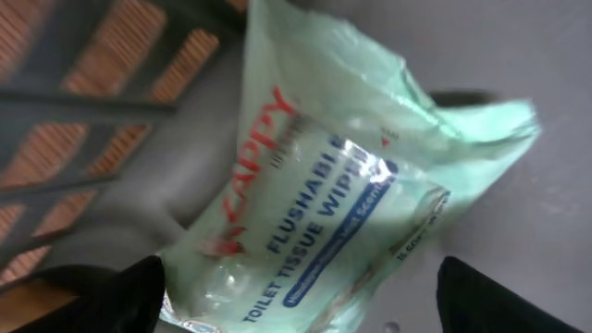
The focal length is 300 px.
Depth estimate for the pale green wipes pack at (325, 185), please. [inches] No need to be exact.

approx. 3 inches

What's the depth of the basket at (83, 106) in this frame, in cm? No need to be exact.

approx. 8 centimeters

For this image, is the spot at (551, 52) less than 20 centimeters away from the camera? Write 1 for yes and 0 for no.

1

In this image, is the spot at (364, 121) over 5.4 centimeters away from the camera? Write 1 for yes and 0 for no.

1

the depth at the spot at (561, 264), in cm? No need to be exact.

approx. 10 centimeters

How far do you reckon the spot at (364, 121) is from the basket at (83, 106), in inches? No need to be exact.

approx. 3 inches

